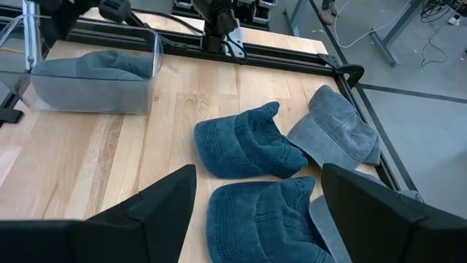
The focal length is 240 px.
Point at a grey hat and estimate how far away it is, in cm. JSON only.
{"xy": [331, 134], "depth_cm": 48.5}
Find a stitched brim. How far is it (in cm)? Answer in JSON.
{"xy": [307, 136], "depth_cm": 48.3}
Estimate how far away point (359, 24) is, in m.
2.87
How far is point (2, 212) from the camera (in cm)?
32.4
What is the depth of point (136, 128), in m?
0.45
